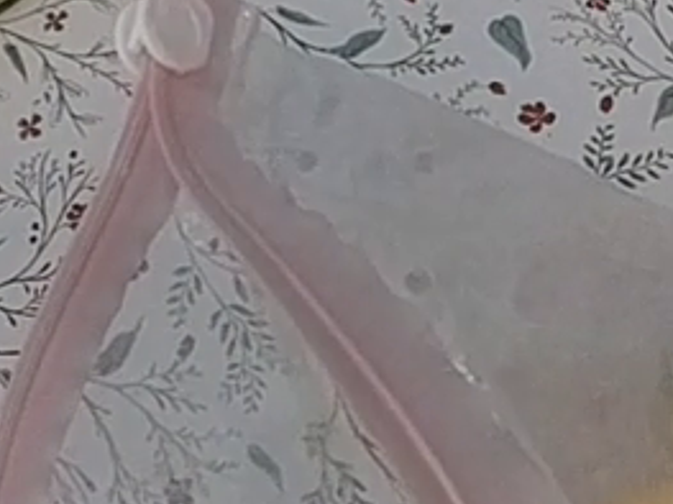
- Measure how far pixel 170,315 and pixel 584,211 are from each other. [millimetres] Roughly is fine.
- 191 mm
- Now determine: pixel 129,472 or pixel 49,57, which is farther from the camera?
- Pixel 49,57
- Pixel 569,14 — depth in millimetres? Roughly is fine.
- 425 mm
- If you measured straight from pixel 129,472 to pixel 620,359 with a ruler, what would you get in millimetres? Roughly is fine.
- 210 mm
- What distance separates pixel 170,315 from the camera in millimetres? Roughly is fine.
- 381 mm
